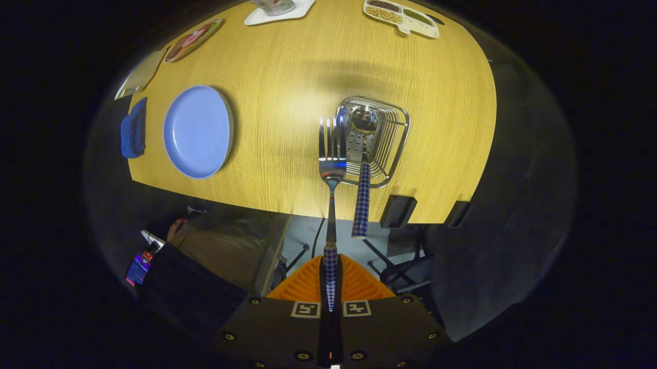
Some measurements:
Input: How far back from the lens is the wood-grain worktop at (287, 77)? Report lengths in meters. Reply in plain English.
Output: In this image, the depth of the wood-grain worktop at (287, 77) is roughly 0.198m.
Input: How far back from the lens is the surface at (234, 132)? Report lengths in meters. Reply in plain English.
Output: In this image, the depth of the surface at (234, 132) is roughly 0.247m.
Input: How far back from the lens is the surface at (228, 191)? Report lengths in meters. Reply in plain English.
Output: In this image, the depth of the surface at (228, 191) is roughly 0.311m.
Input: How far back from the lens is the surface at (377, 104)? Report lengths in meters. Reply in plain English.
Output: In this image, the depth of the surface at (377, 104) is roughly 0.221m.
